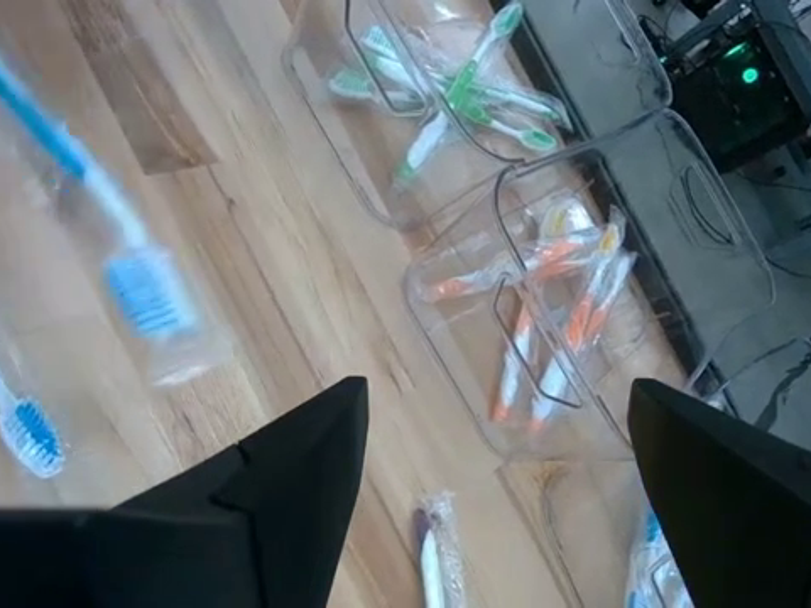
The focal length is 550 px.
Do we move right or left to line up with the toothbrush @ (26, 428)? left
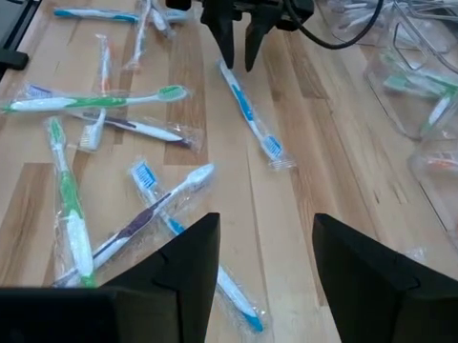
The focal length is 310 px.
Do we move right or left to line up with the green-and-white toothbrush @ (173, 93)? left
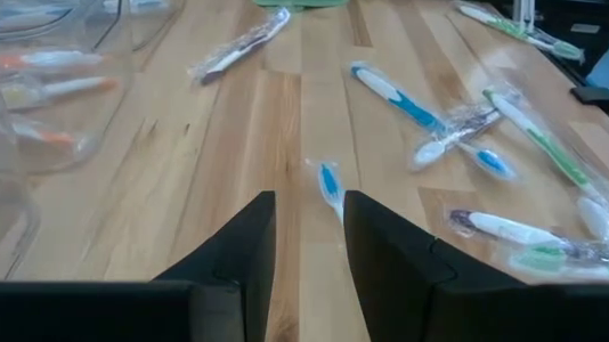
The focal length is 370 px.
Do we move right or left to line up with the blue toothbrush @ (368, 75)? right
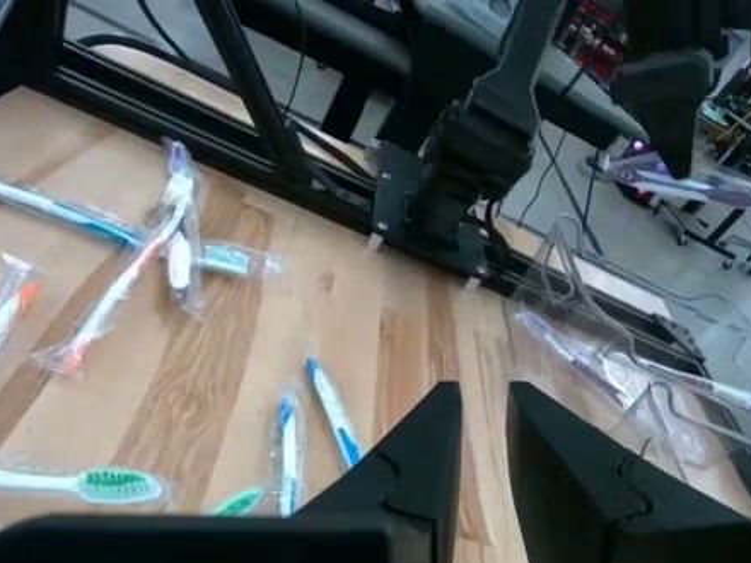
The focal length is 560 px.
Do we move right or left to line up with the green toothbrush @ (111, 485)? left
